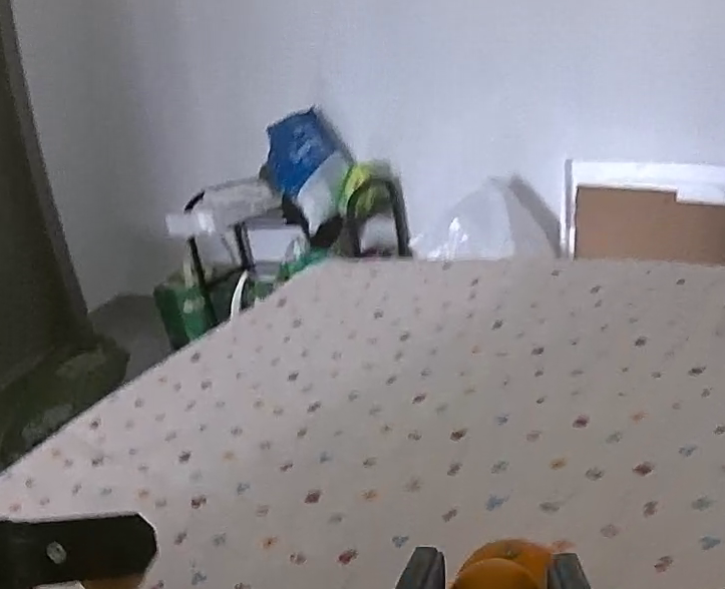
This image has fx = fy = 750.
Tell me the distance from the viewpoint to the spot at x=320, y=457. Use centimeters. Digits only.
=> 35.5
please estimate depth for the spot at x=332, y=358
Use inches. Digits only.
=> 17.9
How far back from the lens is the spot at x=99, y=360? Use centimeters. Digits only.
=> 250.7
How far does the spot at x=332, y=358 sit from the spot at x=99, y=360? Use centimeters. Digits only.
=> 224.9
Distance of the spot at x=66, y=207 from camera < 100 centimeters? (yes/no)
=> No
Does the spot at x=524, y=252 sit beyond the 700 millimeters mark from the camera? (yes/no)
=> Yes
